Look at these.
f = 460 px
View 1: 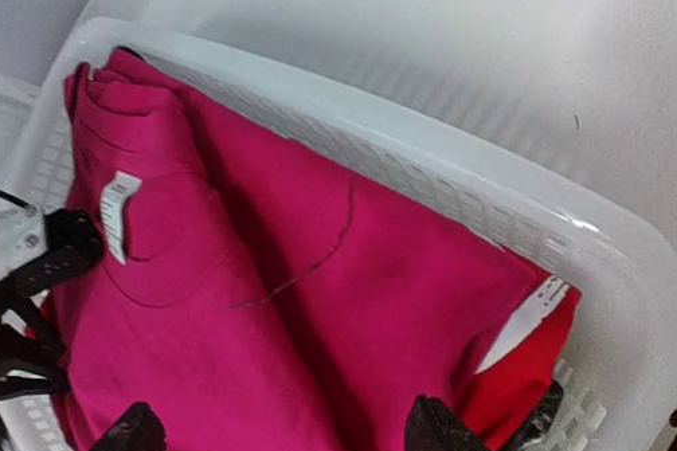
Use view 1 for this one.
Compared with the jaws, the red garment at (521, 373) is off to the right.
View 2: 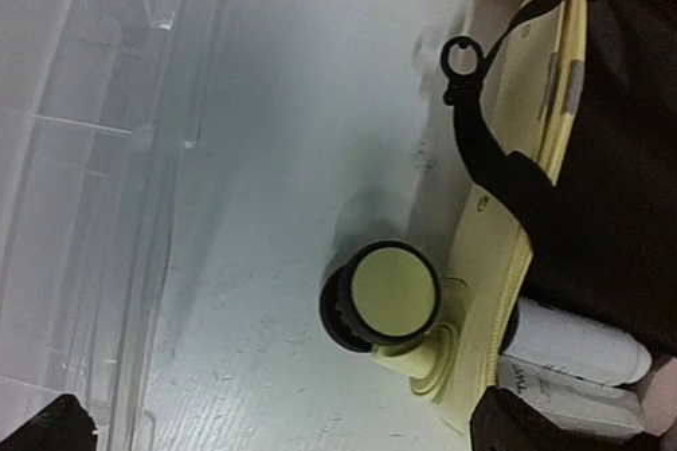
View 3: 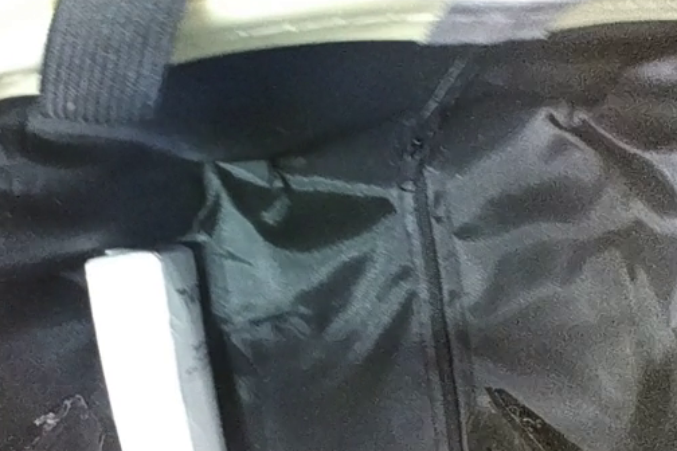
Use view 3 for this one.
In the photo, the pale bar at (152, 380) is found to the left of the gripper.
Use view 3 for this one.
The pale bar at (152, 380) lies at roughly 13 centimetres from the camera.
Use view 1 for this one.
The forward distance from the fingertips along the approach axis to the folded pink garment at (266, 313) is 6 centimetres.
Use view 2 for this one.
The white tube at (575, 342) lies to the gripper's right.
